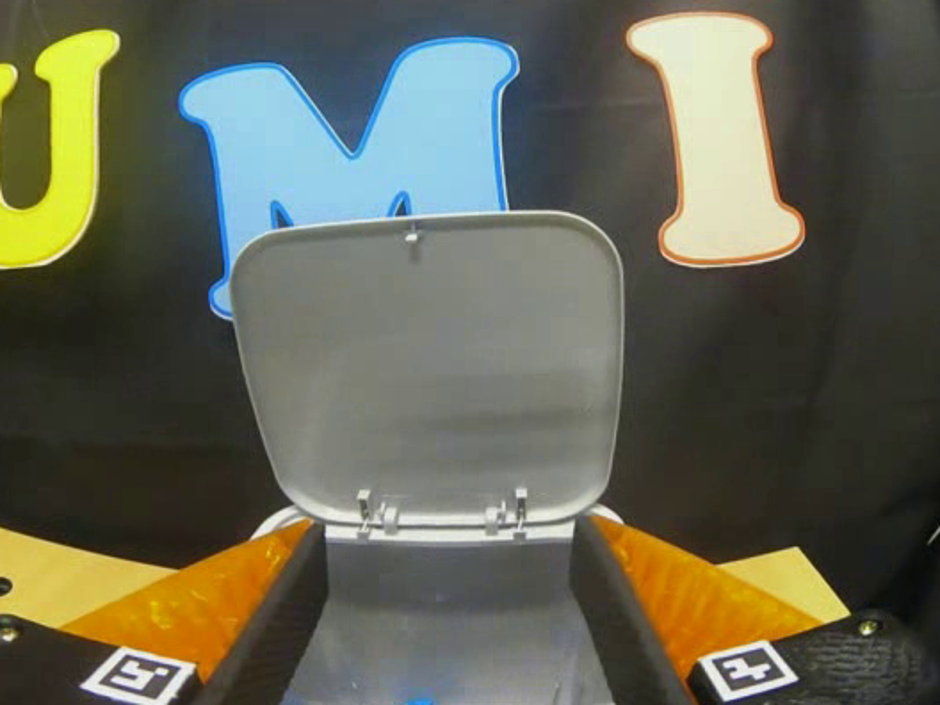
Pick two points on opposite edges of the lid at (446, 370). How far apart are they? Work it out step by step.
Physical span ≈ 19.2 cm
Opposite edges: (247, 381), (622, 362)
Apparent span = √((622 - 247)² + (381 - 362)²) = 375 px
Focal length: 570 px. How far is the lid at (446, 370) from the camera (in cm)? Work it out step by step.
Depth = focal length × physical span / apparent span = 570 × 19.2 / 375 = 29.2 cm
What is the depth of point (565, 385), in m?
0.279
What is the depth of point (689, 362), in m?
0.551
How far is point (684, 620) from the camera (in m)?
0.085
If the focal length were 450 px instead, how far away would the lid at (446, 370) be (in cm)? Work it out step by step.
Depth = focal length × physical span / apparent span = 450 × 19.2 / 375 = 23.0 cm
